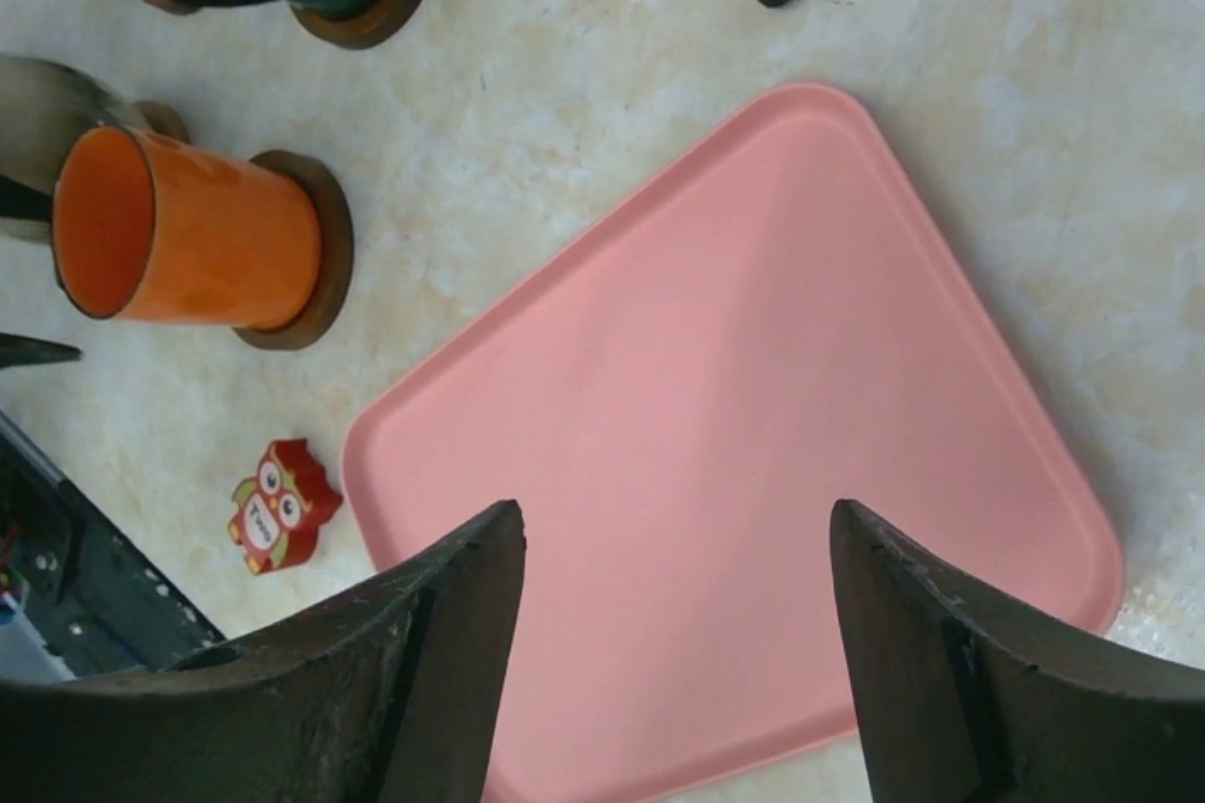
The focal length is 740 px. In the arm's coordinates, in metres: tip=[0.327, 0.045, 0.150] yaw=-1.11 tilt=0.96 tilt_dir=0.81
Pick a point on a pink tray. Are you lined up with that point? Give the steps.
Pink tray: at (742, 367)
Where the gripper would land if lowered vertically: (843, 473)
Gap right in the image ≈ -0.040 m
Gap up in the image ≈ 0.041 m
Image right, in the arm's axes = (cos(yaw), sin(yaw)) = (cos(-1.11), sin(-1.11)) = (0.445, -0.896)
Image up, in the arm's axes = (-sin(yaw), cos(yaw)) = (0.896, 0.445)
Move = gap right × image right + gap up × image up = -0.040 × (0.445, -0.896) + 0.041 × (0.896, 0.445) = (0.019, 0.054) m
Goal = tip + move = (0.327, 0.045) + (0.019, 0.054) = (0.346, 0.099) m
Distance to move = √(0.019² + 0.054²) = 0.057 m
Lined up (within 0.02 m)? 0.057 ≥ 0.02, so no
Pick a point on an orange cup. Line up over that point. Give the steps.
Orange cup: at (186, 229)
Where the gripper would land if lowered vertically: (843, 473)
Gap right in the image ≈ -0.272 m
Gap up in the image ≈ 0.103 m
Image right, in the arm's axes = (cos(yaw), sin(yaw)) = (cos(-1.11), sin(-1.11)) = (0.445, -0.896)
Image up, in the arm's axes = (-sin(yaw), cos(yaw)) = (0.896, 0.445)
Move = gap right × image right + gap up × image up = -0.272 × (0.445, -0.896) + 0.103 × (0.896, 0.445) = (-0.029, 0.290) m
Goal = tip + move = (0.327, 0.045) + (-0.029, 0.290) = (0.298, 0.335) m
Distance to move = √((-0.029)² + 0.290²) = 0.291 m
Lined up already (within 0.02 m)? 0.291 ≥ 0.02, so no
